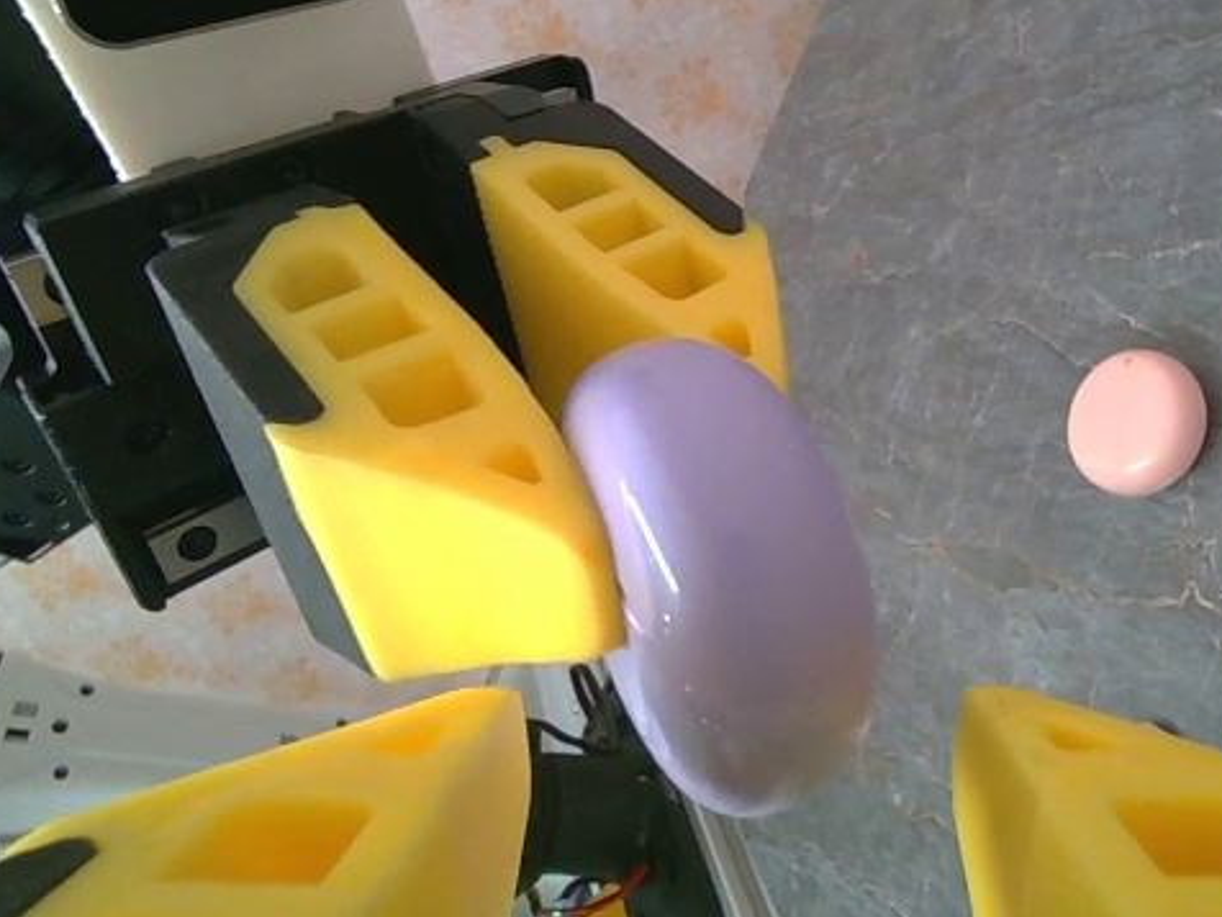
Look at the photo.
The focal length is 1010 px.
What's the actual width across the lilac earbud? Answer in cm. Maybe 2.2 cm.
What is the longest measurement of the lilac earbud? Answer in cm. around 4.7 cm
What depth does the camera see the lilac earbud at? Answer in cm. Approximately 8.9 cm.
